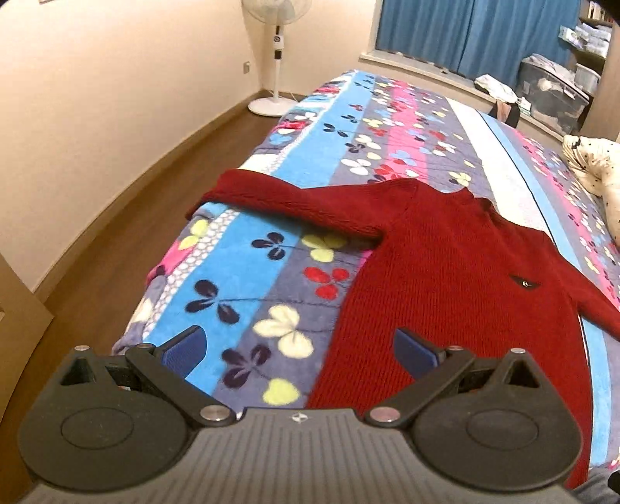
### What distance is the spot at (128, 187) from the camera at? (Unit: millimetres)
1138mm.

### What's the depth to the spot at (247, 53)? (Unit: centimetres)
162.3cm.

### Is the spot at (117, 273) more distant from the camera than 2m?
Nope.

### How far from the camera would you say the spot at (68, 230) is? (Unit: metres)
0.857m.

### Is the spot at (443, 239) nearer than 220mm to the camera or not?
Nope.

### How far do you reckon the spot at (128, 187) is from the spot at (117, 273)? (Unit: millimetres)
445mm.

